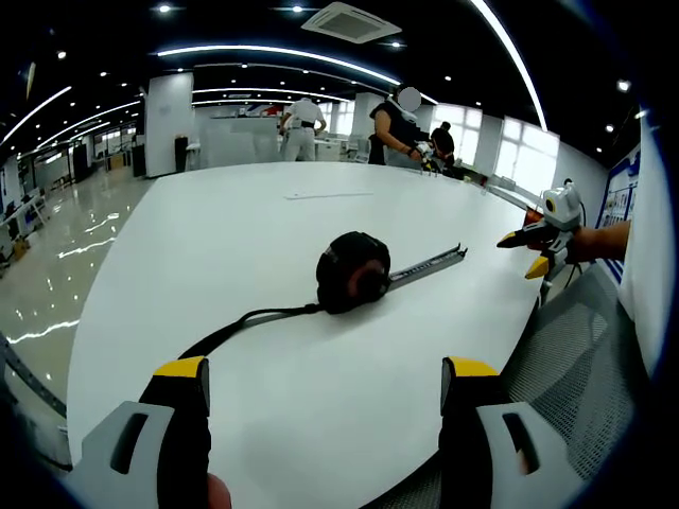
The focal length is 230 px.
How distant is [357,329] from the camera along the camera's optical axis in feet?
0.785

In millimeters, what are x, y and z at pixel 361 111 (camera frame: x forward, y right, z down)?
(5419, 761, -4211)

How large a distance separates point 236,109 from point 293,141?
4.620m

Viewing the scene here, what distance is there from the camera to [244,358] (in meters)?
0.186

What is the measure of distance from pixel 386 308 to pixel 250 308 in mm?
166

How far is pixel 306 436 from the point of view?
0.134 m

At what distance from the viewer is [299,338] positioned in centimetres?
21.8

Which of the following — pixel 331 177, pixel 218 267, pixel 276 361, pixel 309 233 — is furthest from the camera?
pixel 331 177

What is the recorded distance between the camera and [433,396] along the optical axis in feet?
0.560

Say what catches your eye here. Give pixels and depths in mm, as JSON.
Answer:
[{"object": "case", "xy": [354, 274], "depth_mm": 226}]

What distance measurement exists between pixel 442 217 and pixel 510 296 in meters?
0.366

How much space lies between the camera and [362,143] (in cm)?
388.9

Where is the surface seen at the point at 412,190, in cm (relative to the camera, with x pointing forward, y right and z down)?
(90.3, 33.6, -29.6)

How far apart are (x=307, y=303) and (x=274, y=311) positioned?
45mm

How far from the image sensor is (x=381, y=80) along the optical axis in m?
4.207

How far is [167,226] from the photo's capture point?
38.5 cm

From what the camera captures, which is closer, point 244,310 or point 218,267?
point 244,310

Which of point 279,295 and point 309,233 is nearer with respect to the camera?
point 279,295
